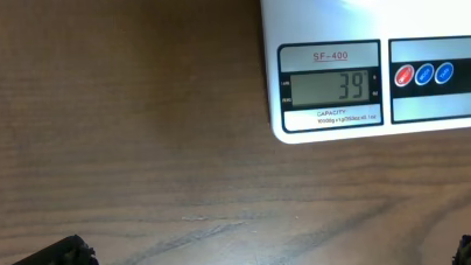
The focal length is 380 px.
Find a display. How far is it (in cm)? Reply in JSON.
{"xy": [338, 88], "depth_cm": 24.2}
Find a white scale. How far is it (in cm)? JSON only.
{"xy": [377, 35], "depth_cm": 24.3}
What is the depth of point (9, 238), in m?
0.226
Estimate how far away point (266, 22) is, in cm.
23.2
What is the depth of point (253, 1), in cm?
25.3
